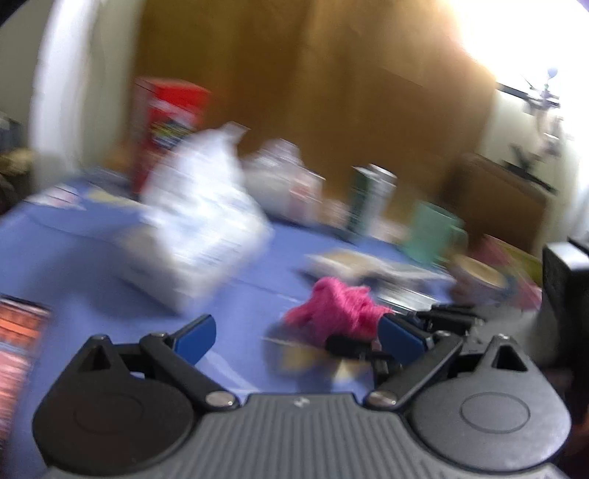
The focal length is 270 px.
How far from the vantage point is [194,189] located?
0.711 feet

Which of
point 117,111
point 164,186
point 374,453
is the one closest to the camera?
point 374,453

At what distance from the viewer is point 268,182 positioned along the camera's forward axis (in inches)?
16.16

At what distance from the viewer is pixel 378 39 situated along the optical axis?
366mm

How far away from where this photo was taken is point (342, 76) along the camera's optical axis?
16.14 inches

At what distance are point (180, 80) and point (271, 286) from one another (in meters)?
0.42

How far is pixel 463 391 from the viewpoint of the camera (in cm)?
5.6

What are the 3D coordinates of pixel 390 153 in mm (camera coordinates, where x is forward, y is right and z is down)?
(481, 171, -191)

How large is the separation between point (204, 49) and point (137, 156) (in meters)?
0.24

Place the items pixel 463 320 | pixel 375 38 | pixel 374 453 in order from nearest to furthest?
pixel 374 453 < pixel 463 320 < pixel 375 38

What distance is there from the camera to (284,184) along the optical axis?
411mm

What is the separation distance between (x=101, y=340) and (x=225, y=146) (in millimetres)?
235

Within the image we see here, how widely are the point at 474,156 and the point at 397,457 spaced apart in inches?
23.46

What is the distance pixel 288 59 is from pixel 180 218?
37.4 centimetres

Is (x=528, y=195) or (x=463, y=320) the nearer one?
(x=463, y=320)

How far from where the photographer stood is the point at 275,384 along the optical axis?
7.20 inches

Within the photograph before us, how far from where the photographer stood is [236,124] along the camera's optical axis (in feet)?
1.50

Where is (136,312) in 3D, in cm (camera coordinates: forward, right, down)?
(19.6, -13.7, 4.9)

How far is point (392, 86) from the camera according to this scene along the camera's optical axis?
1.358 feet

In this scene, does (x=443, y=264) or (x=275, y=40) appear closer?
(x=275, y=40)

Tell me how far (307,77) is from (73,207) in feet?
1.43

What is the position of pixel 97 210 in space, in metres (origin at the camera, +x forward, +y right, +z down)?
(0.304, -0.285, -0.060)
